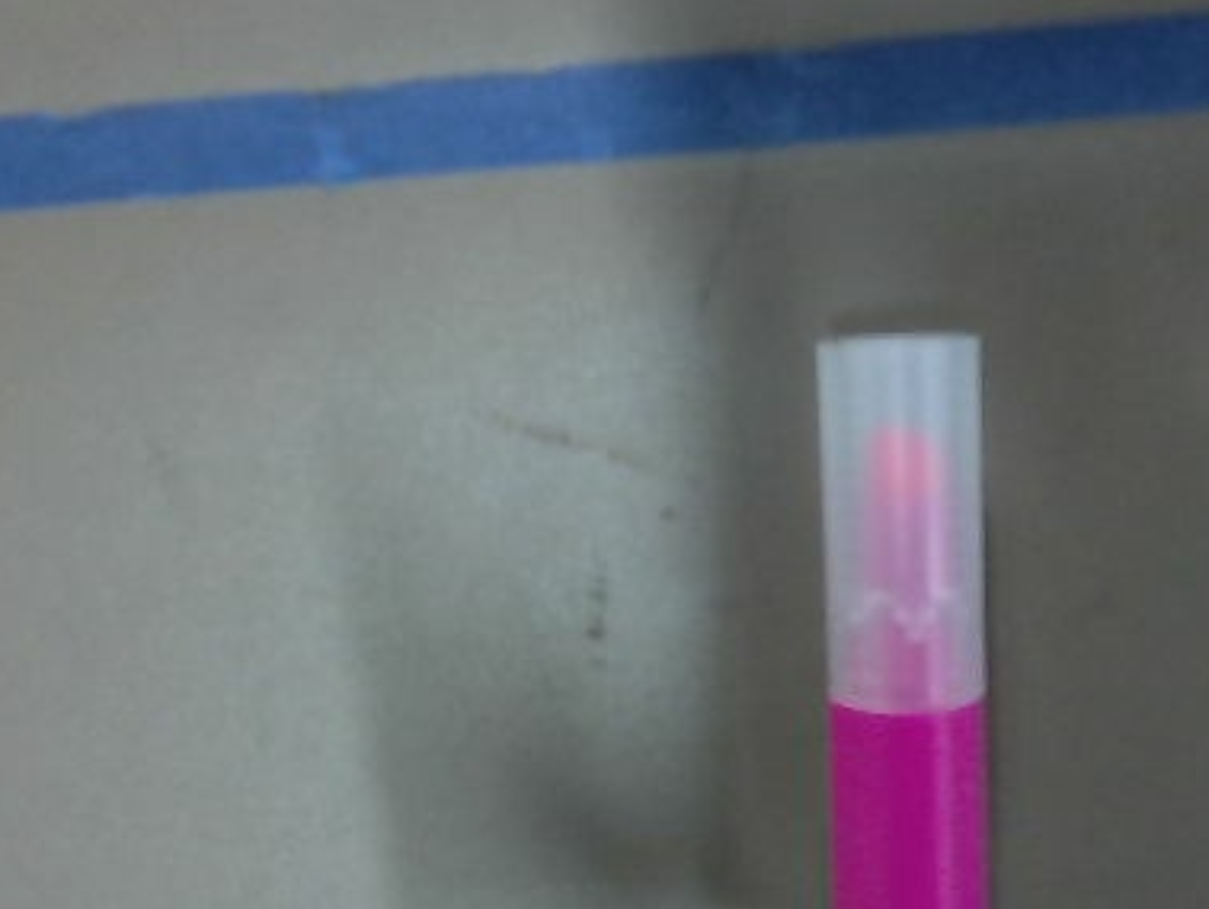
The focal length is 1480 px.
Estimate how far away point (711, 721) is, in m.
0.168
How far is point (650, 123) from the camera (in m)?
0.159
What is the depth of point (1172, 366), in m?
0.163
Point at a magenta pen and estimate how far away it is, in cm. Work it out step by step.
Pixel: (903, 555)
Edge pixels: (836, 833), (986, 828)
Apparent span = sqrt((986 - 836)**2 + (833 - 828)**2) = 150 px
Actual span ~ 1.5 cm
Distance from the camera = focal length * actual span / apparent span = 1480 * 1.5 / 150 = 14.8 cm
